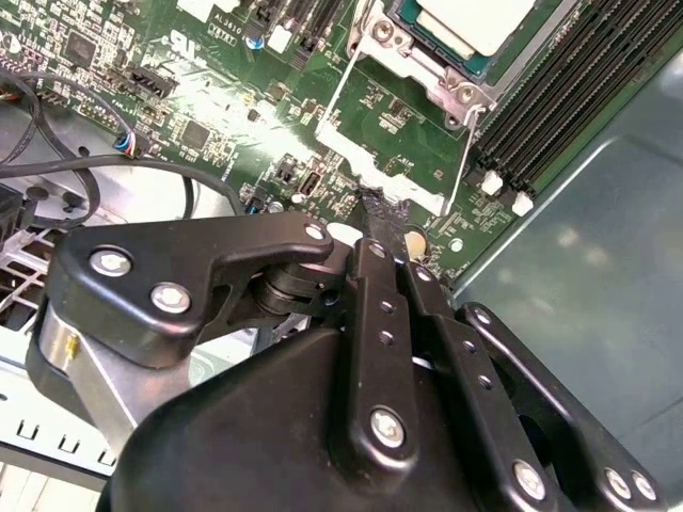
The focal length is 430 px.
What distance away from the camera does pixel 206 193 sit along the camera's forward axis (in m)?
0.235

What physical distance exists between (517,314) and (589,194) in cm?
6.4

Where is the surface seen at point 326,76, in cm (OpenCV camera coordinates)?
(-0.6, -8.0, 19.0)

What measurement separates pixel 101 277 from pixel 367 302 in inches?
2.01

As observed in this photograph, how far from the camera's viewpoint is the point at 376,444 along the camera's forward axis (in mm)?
58

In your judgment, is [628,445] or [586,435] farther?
[628,445]

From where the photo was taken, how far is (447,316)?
11.3 centimetres

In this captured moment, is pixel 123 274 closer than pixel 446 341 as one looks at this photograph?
Yes

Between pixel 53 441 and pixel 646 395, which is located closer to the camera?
pixel 646 395

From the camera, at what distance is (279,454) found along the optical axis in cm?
5.8

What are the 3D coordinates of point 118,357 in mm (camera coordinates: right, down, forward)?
(-36, 17, 69)

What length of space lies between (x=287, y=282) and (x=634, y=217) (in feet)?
0.471

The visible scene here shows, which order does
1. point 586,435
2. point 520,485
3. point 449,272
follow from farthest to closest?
point 449,272, point 586,435, point 520,485

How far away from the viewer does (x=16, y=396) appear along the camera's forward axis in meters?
0.182

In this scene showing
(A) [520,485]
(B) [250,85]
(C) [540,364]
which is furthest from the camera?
(B) [250,85]

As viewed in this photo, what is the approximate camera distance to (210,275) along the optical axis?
0.082m

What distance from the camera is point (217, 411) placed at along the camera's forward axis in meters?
0.059

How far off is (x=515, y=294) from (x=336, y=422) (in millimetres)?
164

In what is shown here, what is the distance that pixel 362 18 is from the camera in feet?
0.573

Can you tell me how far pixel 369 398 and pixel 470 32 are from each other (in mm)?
164

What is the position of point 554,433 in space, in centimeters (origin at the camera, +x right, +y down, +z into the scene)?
(4.9, 4.1, 9.6)

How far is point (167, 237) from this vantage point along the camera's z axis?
0.276 ft

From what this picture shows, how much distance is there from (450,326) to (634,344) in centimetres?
8.5
